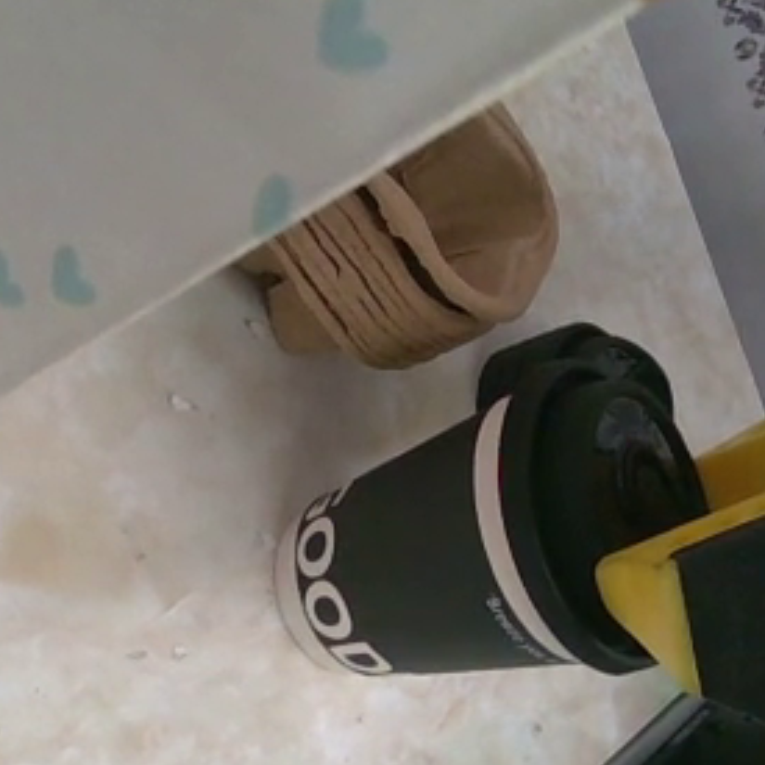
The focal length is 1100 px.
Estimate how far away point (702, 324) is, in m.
0.67
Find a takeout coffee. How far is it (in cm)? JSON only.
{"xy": [440, 568], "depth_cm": 30.5}
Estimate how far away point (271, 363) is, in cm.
39.1
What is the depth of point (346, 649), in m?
0.35
